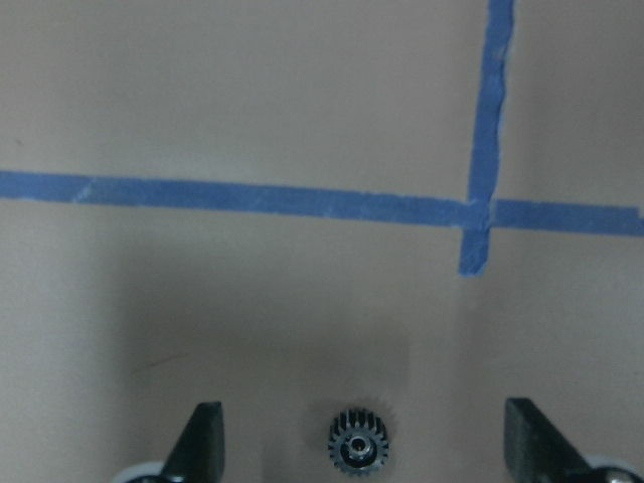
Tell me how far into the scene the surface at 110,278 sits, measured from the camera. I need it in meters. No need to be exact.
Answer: around 0.17 meters
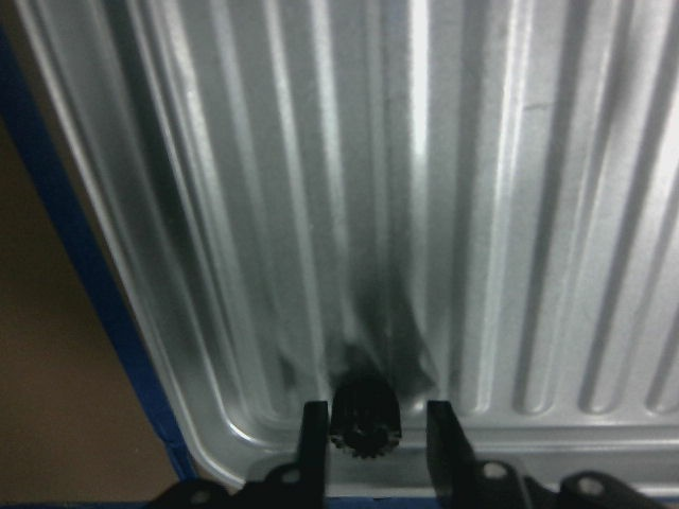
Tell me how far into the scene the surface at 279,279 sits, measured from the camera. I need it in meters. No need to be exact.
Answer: around 0.14 meters
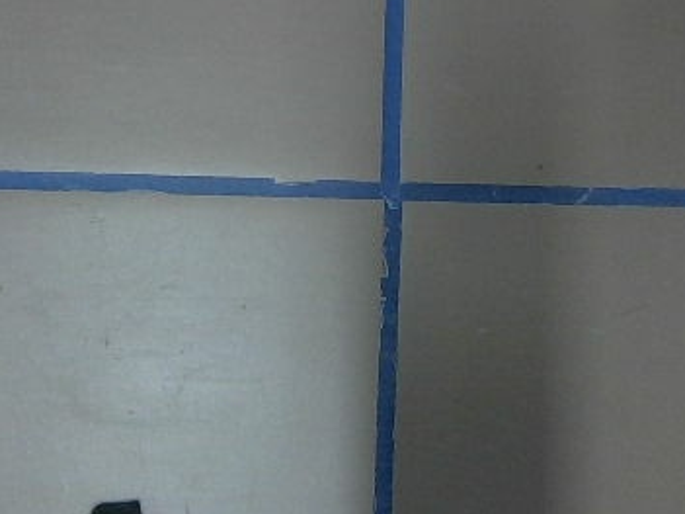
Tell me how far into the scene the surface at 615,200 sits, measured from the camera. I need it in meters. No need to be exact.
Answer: around 0.49 meters
